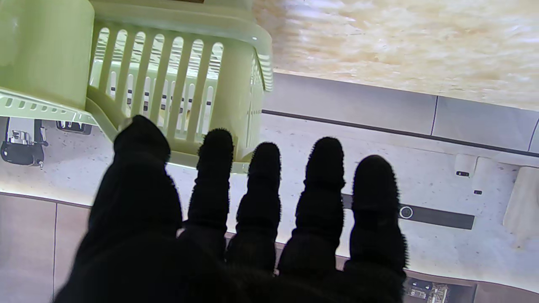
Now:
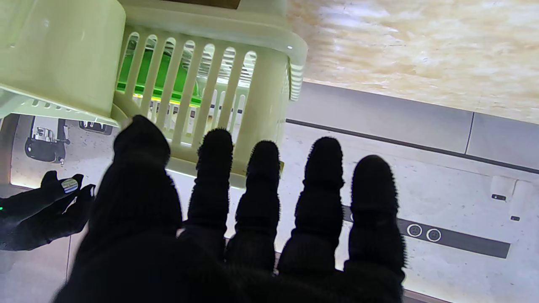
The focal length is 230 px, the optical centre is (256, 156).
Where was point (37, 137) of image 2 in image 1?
[13, 140]
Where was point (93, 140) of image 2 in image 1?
[72, 141]
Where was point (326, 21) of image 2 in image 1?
[291, 13]
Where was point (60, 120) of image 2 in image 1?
[36, 121]
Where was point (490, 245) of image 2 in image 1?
[457, 219]
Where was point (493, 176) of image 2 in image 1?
[457, 155]
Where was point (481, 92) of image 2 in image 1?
[439, 76]
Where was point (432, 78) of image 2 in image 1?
[394, 65]
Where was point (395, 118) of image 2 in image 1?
[367, 104]
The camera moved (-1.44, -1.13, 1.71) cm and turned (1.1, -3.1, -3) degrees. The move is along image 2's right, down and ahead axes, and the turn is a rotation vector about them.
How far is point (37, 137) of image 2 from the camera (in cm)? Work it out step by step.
Same point in image 1: (13, 140)
Lens distortion: small
Corrected for the turn = (13, 140) rotated by (-1.1, 3.1, 3) degrees = (39, 133)
Shift in y = 133 - 137 = -4 px, too small to triangulate
Depth ≈ 64.8 cm
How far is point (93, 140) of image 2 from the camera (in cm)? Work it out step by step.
Same point in image 1: (72, 141)
Lens distortion: small
Corrected for the turn = (72, 141) rotated by (-1.1, 3.1, 3) degrees = (93, 137)
Shift in y = 137 - 140 = -3 px, too small to triangulate
Depth ≈ 63.1 cm
